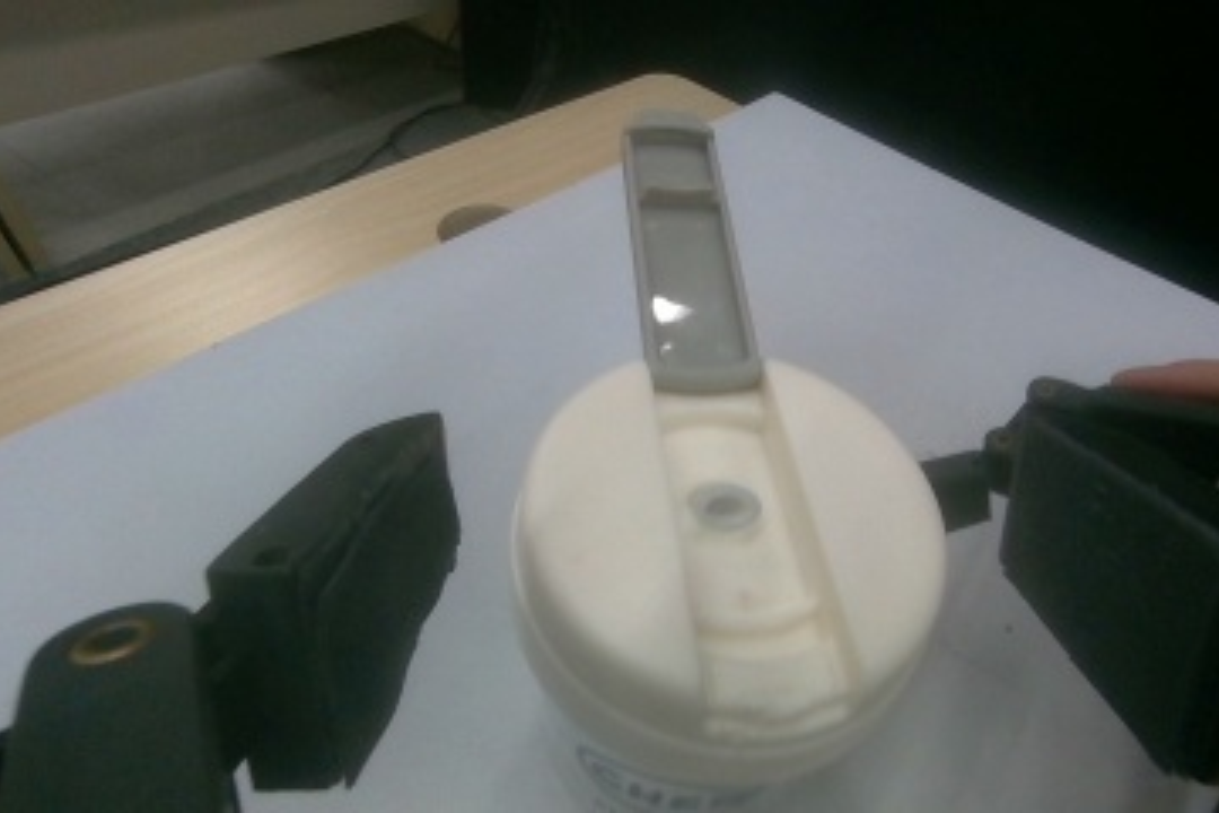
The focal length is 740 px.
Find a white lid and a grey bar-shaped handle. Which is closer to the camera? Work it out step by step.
White lid: at (729, 547), depth: about 12.9 cm
Grey bar-shaped handle: at (702, 364), depth: about 15.8 cm
Compare the depths: 12.9 < 15.8
Closer to the camera: white lid
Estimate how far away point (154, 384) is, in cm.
28.1
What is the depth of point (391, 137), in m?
1.67
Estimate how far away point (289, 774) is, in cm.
6.9
